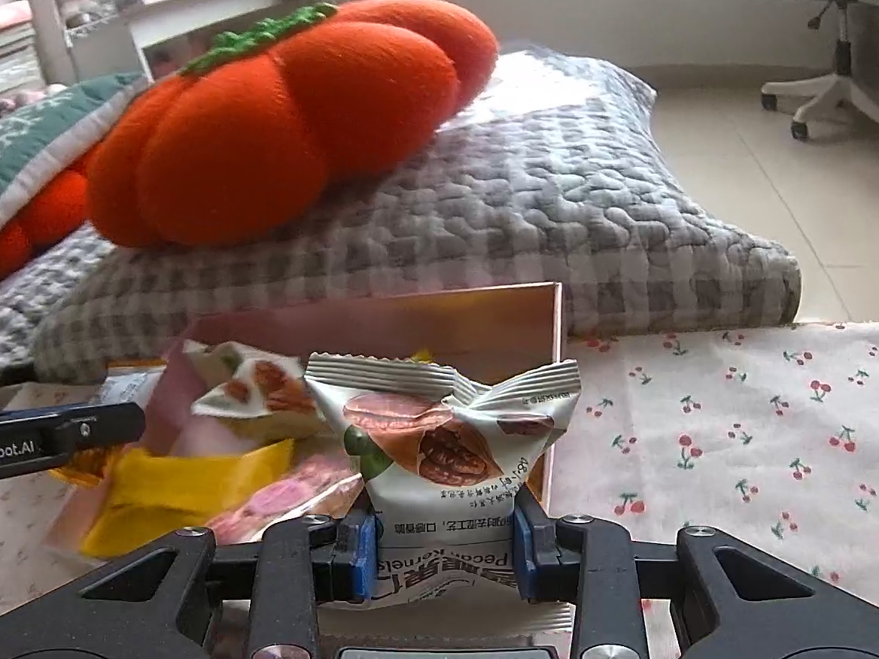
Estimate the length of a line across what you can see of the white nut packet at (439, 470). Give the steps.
Physical size ≈ 5.4 cm
Edge pixels: (436, 596), (442, 367)
Apparent size = √((442 − 436)² + (596 − 367)²) = 229 px
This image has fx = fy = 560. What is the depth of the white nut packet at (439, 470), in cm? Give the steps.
Depth = focal length × physical size ÷ apparent size = 560 × 5.4 ÷ 229 = 13.2 cm
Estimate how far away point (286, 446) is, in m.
0.272
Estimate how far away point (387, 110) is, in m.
0.337
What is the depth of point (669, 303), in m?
0.317
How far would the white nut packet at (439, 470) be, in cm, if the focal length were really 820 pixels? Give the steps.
Depth = focal length × physical size ÷ apparent size = 820 × 5.4 ÷ 229 = 19.3 cm
